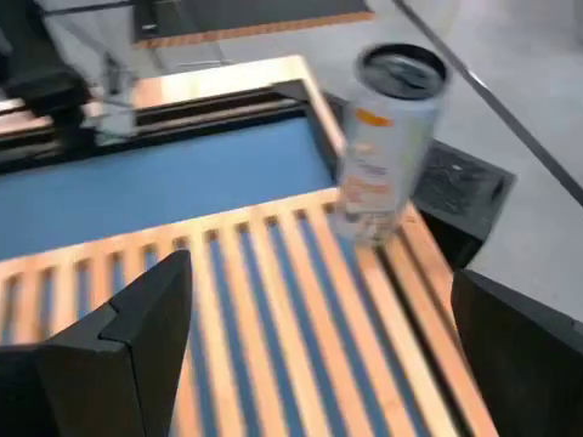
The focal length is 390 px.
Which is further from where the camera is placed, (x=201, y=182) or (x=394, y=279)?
(x=201, y=182)

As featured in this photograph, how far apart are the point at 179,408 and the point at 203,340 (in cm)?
4.9

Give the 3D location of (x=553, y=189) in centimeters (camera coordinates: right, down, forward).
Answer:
(106.1, -11.6, 154.5)

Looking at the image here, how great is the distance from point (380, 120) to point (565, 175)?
1774 millimetres

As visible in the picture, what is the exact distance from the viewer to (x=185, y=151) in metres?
0.621

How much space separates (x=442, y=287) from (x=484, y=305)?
0.238m

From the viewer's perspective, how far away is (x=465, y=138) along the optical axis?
173.7cm

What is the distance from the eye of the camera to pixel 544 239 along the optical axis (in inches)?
54.85

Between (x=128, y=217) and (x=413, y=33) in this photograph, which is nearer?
(x=128, y=217)

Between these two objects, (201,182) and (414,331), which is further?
(201,182)

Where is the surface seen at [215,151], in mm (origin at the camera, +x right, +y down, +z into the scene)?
(-119, -106, 621)

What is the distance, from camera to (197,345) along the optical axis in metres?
0.289

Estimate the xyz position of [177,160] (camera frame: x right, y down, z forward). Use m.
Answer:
(-0.174, -0.089, 0.608)

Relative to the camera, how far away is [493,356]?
8.5 cm

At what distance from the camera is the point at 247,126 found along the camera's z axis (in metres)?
0.653

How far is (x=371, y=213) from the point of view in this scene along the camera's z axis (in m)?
0.299

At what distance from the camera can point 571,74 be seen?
2066 mm

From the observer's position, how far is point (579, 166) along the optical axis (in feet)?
5.395

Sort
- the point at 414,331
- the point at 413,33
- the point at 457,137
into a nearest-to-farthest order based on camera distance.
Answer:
the point at 414,331 → the point at 457,137 → the point at 413,33

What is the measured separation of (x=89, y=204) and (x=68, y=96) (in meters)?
0.149

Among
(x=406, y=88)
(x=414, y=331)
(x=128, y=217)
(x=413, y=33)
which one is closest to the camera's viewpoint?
(x=406, y=88)

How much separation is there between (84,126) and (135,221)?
6.94 inches

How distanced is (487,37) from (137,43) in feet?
6.608
